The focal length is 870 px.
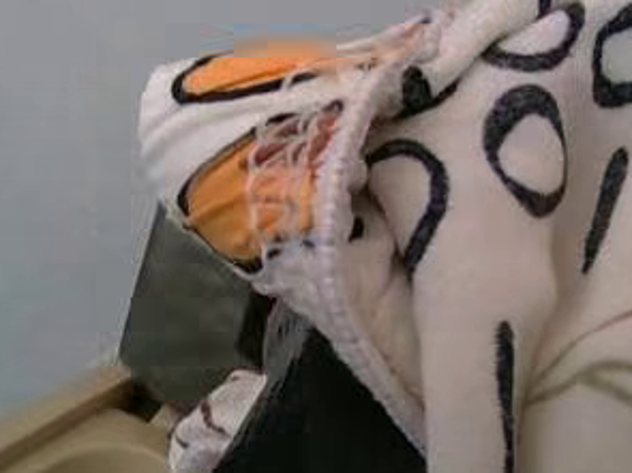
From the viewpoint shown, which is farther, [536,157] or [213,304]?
[213,304]

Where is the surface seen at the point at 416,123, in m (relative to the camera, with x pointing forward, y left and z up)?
(0.065, -0.008, 0.009)

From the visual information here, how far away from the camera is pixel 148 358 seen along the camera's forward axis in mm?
387

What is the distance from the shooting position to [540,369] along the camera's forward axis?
0.201ft

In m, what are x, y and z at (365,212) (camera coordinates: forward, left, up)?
(0.063, -0.004, 0.002)

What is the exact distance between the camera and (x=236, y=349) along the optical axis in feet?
1.206

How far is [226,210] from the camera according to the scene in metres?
0.069

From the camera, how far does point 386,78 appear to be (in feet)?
0.216

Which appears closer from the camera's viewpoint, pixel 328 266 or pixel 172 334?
pixel 328 266

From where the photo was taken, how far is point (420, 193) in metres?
0.061

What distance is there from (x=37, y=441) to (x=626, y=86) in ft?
1.190

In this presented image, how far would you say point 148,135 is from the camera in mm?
81

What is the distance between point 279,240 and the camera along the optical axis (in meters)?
0.064

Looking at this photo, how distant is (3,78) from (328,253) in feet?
1.921

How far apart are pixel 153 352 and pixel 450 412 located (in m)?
0.340

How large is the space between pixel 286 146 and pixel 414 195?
12 millimetres

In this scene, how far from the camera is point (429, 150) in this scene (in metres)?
0.063

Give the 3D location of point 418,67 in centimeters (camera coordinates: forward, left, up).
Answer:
(6.7, -0.8, 1.3)

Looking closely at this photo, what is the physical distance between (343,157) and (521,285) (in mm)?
15

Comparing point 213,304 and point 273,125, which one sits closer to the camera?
point 273,125
